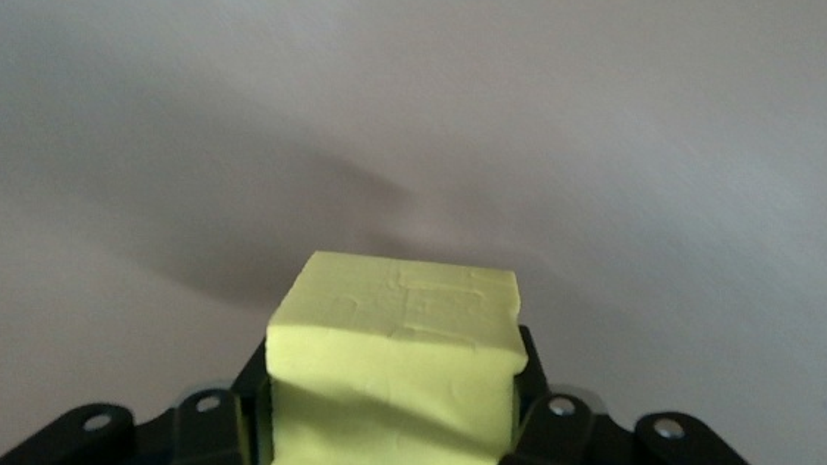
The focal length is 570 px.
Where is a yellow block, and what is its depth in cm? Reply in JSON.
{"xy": [396, 358], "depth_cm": 12.8}
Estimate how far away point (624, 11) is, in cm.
23.8
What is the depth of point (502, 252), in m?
0.250
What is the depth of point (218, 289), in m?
0.245
